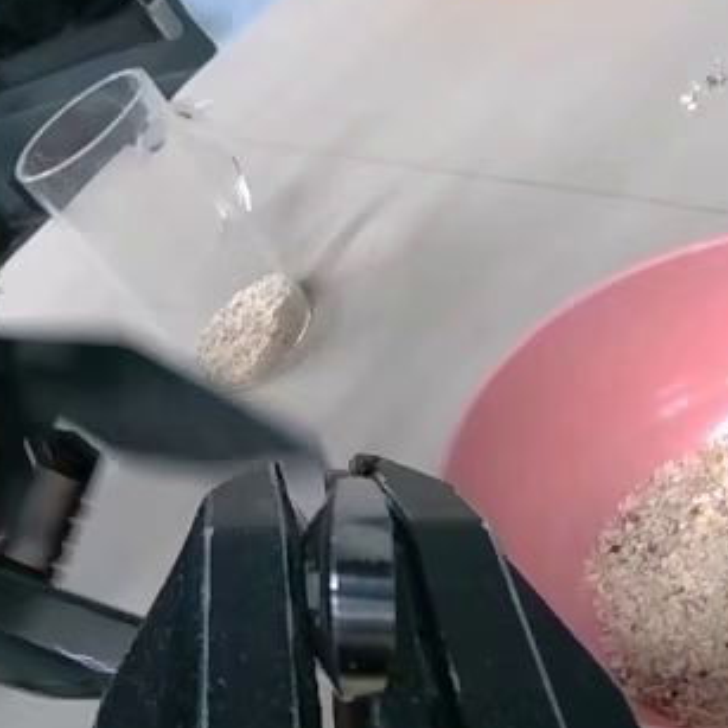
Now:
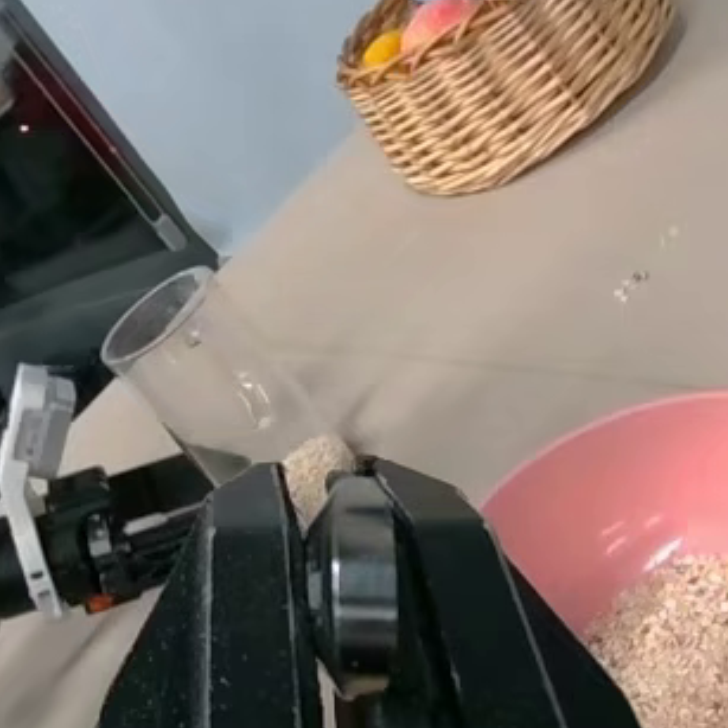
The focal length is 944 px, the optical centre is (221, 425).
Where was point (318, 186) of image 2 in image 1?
out of view
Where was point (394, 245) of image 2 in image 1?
[418, 33]
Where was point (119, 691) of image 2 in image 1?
on the gripper
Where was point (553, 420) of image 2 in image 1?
[595, 250]
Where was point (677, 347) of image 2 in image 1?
out of view
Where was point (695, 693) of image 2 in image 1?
out of view
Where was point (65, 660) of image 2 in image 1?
hidden
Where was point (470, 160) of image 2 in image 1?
out of view
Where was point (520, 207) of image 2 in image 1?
out of view
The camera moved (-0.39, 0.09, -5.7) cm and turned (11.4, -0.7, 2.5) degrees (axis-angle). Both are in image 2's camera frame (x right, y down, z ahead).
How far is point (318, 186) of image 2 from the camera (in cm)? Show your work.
Match in image 1: out of view, so can't triangulate
Depth: about 79.2 cm
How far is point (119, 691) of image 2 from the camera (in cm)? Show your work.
Match in image 1: it moves with the camera, so can't triangulate
Depth: about 6.6 cm
